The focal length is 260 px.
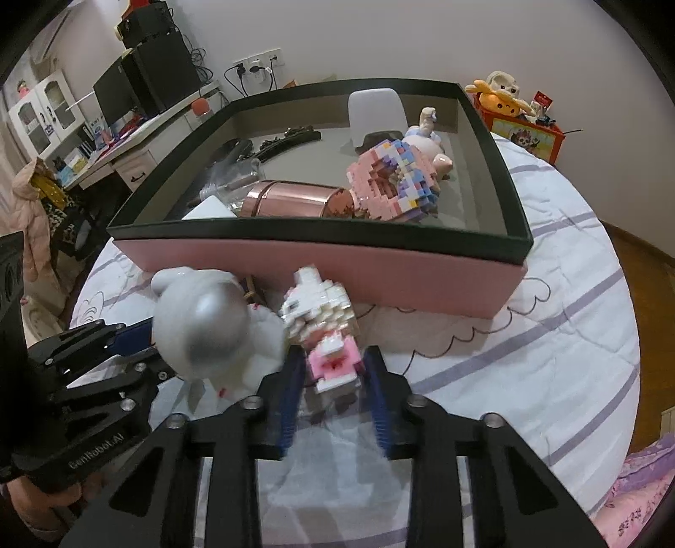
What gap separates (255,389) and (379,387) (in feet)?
0.183

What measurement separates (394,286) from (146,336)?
15.1 centimetres

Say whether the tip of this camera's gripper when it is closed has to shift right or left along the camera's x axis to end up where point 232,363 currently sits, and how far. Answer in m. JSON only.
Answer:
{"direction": "left", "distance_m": 0.043}

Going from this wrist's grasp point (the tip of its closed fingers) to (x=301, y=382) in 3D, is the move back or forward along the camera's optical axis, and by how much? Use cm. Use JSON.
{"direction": "back", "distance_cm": 3.1}

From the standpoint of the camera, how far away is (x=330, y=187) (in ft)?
0.412

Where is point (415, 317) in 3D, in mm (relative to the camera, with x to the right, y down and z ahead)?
(43, 14, 130)

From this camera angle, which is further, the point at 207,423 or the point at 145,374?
the point at 145,374

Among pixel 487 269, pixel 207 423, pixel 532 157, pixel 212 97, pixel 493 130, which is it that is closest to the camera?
pixel 207 423

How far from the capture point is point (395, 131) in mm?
194

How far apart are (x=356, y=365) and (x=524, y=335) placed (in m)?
0.093

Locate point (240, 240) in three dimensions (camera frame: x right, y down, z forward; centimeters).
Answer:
(-4.4, -2.3, 11.7)

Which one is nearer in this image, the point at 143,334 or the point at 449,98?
the point at 143,334

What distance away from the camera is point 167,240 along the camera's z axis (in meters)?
0.134

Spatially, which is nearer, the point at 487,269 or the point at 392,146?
the point at 487,269

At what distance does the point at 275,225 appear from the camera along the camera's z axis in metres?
0.105

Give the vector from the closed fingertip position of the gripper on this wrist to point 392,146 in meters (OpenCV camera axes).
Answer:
(0.033, -0.118, 0.000)

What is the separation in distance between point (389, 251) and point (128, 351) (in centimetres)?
16.1

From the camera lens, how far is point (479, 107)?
623mm

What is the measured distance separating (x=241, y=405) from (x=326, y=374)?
3.8 cm

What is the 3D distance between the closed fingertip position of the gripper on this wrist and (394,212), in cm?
8.5

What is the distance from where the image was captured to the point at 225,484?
0.045m

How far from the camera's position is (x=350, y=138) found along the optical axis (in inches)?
9.23

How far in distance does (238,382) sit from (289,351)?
1.12 inches

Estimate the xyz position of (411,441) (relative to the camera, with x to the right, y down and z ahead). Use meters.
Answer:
(0.023, 0.045, 0.064)

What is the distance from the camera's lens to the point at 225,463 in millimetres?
52

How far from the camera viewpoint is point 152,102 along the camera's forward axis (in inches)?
26.19

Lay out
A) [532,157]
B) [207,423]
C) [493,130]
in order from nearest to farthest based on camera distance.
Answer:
[207,423] < [532,157] < [493,130]
